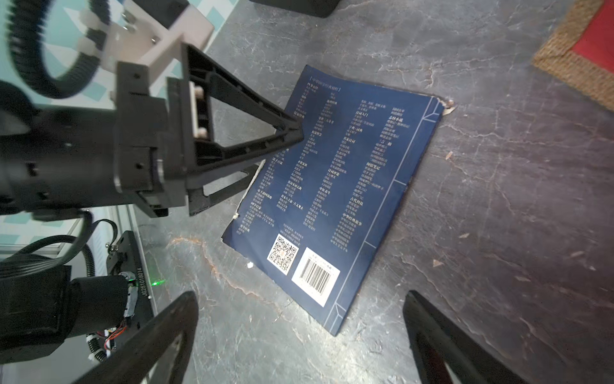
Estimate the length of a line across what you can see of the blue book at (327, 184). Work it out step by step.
Physical size: about 19.6 cm
Edge pixels: (279, 285), (376, 85)
Size in pixels = sqrt((376 - 279)^2 + (285 - 85)^2) = 222 px
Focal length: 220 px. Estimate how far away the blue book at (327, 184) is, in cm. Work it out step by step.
Distance from the camera = focal length * physical size / size in pixels = 220 * 19.6 / 222 = 19.4 cm
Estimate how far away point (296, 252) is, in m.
0.20
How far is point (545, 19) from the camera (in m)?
0.15
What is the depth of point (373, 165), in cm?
18.4
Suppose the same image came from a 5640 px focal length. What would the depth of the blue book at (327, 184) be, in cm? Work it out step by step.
Distance from the camera = focal length * physical size / size in pixels = 5640 * 19.6 / 222 = 497.9 cm
